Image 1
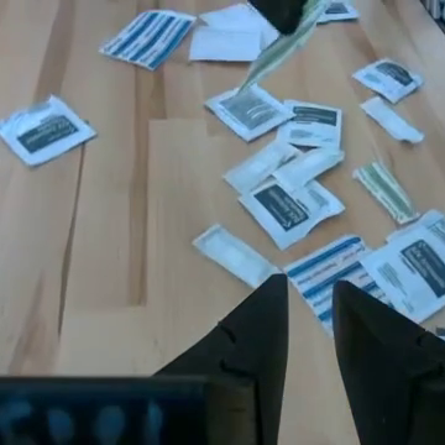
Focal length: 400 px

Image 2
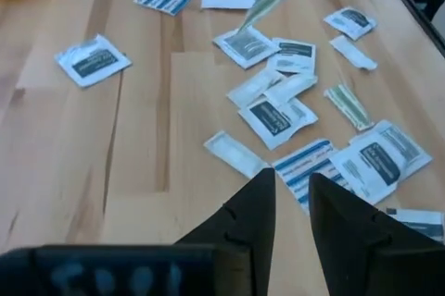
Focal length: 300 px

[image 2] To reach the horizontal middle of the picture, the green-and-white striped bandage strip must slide left.
